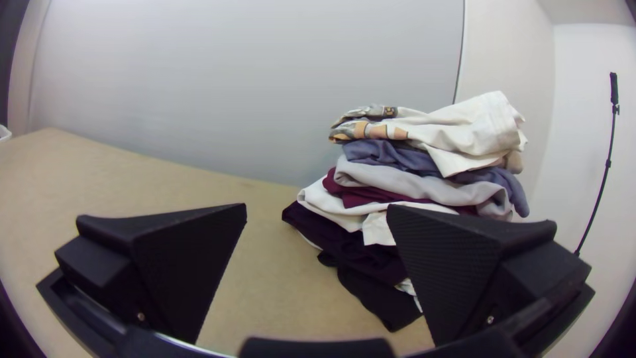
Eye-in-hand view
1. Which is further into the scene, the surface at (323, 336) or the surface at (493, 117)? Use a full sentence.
Of the surface at (323, 336) and the surface at (493, 117), the more distant from the viewpoint is the surface at (493, 117).
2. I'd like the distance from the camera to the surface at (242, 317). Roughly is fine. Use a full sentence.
In this image, the depth of the surface at (242, 317) is roughly 17 cm.
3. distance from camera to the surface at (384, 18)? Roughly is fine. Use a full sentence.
The scene depth at the surface at (384, 18) is 57 cm.
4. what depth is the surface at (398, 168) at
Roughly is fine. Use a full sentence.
The surface at (398, 168) sits 27 cm from the camera.
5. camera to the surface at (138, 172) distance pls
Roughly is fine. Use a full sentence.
The distance from the camera to the surface at (138, 172) is 39 cm.
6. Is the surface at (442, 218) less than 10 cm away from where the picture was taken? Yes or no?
Yes
